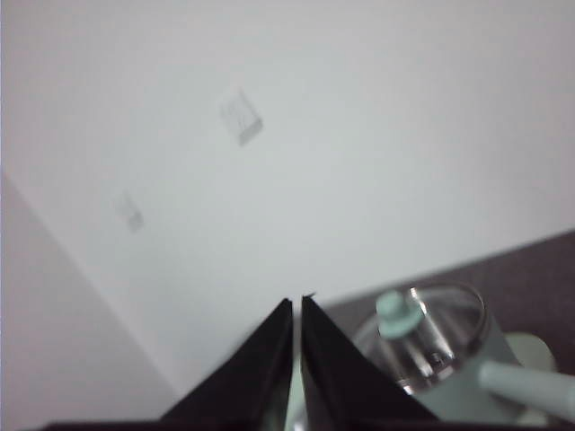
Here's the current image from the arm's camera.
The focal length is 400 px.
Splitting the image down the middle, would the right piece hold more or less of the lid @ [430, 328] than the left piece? More
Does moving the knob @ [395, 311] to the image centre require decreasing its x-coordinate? Yes
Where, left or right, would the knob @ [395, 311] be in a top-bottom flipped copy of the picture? Right
